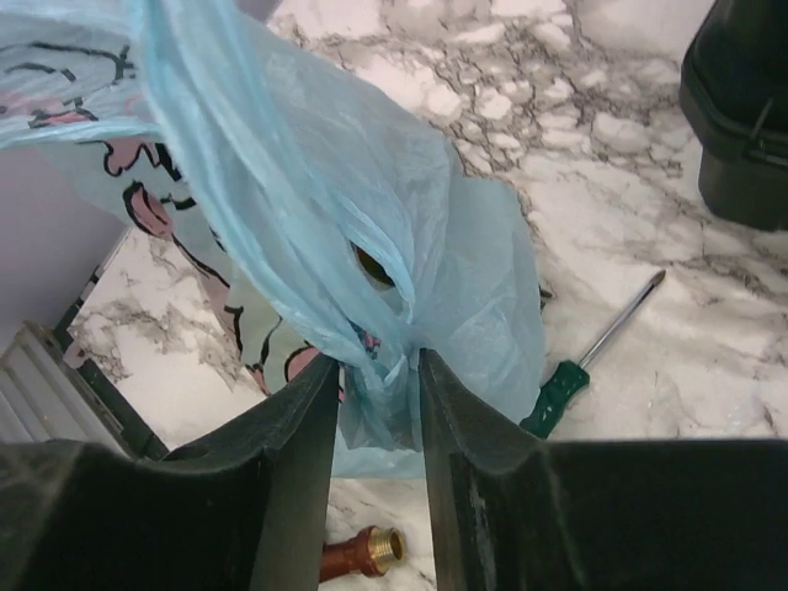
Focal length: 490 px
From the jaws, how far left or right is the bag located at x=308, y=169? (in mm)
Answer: Left: 17 mm.
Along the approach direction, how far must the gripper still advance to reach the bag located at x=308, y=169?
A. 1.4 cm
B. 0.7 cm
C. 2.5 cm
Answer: C
